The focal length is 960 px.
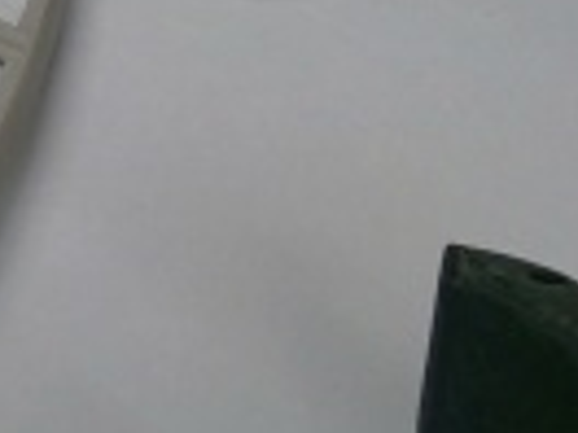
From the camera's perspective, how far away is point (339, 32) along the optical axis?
242mm

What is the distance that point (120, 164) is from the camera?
0.698 feet

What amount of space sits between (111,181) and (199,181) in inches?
0.75

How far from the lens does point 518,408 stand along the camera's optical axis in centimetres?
9.2

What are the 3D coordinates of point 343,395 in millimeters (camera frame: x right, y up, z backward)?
(9, -33, -181)

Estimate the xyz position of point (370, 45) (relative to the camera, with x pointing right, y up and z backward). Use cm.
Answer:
(1.8, 4.0, -23.9)

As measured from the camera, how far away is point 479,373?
9.7cm

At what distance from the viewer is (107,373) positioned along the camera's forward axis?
0.590 ft

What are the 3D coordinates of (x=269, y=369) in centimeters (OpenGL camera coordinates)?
(-0.4, -2.9, -18.3)

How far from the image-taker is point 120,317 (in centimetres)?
18.8

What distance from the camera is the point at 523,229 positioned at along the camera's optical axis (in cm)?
20.7

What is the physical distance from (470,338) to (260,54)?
14.8 centimetres

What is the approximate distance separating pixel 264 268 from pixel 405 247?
28mm

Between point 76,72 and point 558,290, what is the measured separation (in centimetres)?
15.9

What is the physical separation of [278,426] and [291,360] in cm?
1.4

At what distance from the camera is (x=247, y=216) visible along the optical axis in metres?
0.205

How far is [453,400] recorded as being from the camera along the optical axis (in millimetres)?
102

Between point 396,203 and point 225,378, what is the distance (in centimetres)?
5.5
